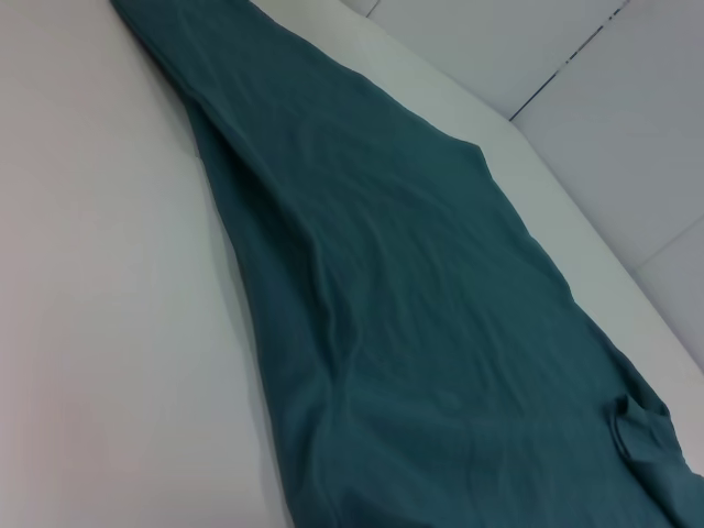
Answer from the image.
how far away is the spot at (680, 306) from the camera in this shot
Use cm.
97.1 cm
The spot at (611, 65) or the table @ (98, 274), farther from camera?
the spot at (611, 65)
What's the z-distance of the spot at (592, 238) from the camera? Use cm.
102.8 cm
Which one is closer to the lens, the spot at (100, 353) or the spot at (395, 411), in this image?
the spot at (100, 353)
Measure the spot at (395, 411) to the table @ (98, 274), straight line. Use cm.
15.3 cm
